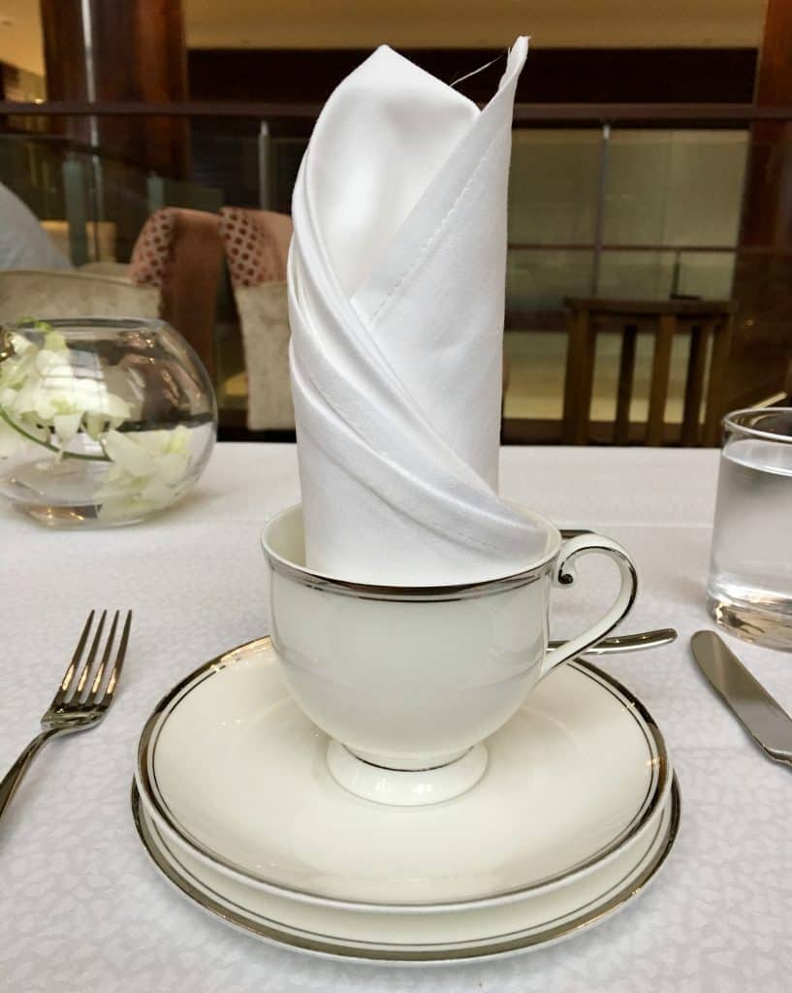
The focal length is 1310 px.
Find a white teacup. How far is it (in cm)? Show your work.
Location: (420, 659)
Edges: (292, 687), (628, 609)
Size in pixels = sqrt((628 - 292)**2 + (687 - 609)**2) = 345 px
True size ~ 10.8 cm
Distance = focal length * true size / size in pixels = 1310 * 10.8 / 345 = 41.0 cm
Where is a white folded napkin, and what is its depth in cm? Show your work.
Location: (404, 332)
Edges: (396, 53), (404, 582)
Size in pixels = sqrt((404 - 396)**2 + (582 - 53)**2) = 529 px
True size ~ 16.4 cm
Distance = focal length * true size / size in pixels = 1310 * 16.4 / 529 = 40.6 cm
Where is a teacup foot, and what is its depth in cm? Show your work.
Location: (405, 779)
Edges: (333, 777), (478, 779)
Size in pixels = sqrt((478 - 333)**2 + (779 - 777)**2) = 145 px
True size ~ 4.7 cm
Distance = focal length * true size / size in pixels = 1310 * 4.7 / 145 = 42.5 cm
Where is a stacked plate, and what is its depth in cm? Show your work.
Location: (402, 861)
Edges: (132, 805), (676, 829)
Size in pixels = sqrt((676 - 132)**2 + (829 - 805)**2) = 545 px
True size ~ 16.5 cm
Distance = focal length * true size / size in pixels = 1310 * 16.5 / 545 = 39.7 cm
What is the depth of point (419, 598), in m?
0.393
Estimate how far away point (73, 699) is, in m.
0.495
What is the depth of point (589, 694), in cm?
47.4
